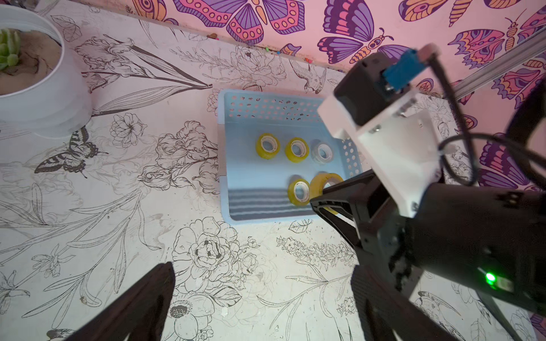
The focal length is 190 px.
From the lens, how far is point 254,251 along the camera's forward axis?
330mm

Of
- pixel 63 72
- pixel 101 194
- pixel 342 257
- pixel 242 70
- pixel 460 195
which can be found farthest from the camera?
pixel 242 70

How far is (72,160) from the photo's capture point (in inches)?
11.89

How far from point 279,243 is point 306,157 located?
0.17 metres

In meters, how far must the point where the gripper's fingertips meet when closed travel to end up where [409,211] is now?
0.10

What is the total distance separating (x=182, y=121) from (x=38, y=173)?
219 mm

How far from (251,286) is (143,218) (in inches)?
7.85

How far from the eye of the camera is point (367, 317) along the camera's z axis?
9.1cm

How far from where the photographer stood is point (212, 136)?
378mm

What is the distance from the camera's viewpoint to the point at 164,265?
0.09 meters

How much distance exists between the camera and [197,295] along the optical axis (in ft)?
0.95

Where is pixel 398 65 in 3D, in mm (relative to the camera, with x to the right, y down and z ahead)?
(76, -54, 108)

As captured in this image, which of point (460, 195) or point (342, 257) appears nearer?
point (460, 195)

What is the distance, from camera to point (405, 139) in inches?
5.11

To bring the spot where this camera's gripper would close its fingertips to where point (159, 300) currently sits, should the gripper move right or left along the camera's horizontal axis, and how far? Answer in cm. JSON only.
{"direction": "left", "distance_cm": 4.5}

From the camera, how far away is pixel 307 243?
0.36 m

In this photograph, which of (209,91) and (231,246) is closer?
(231,246)

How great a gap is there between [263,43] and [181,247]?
484mm

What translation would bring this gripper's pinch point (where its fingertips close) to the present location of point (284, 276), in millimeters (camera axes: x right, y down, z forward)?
(36, 125, 235)

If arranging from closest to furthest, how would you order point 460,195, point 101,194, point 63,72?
point 460,195 → point 63,72 → point 101,194

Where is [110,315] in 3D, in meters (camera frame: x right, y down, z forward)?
(-0.048, 0.044, 0.060)

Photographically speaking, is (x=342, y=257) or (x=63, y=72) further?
(x=342, y=257)

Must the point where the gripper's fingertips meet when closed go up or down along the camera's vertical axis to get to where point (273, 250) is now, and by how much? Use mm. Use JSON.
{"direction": "down", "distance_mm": 87}

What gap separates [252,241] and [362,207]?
23.9cm

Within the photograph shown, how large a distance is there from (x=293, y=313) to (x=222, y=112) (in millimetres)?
329

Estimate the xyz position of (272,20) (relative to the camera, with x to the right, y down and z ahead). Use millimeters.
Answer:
(20, -325, 451)

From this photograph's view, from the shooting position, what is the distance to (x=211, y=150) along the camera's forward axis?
36.8cm
